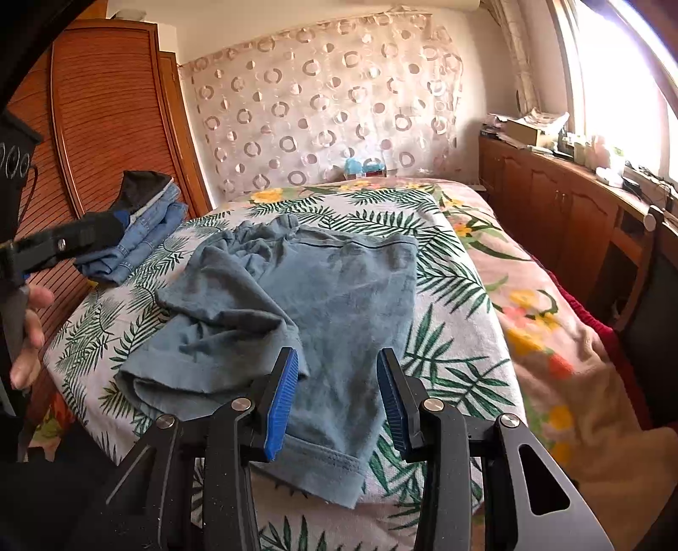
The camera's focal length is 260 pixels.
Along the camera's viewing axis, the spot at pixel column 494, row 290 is 0.60 m out.
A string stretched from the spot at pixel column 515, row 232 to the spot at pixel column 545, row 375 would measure 1.56 m.
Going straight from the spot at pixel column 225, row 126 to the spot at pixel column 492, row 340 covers 2.63 m.
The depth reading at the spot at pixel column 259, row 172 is 2.21 m.
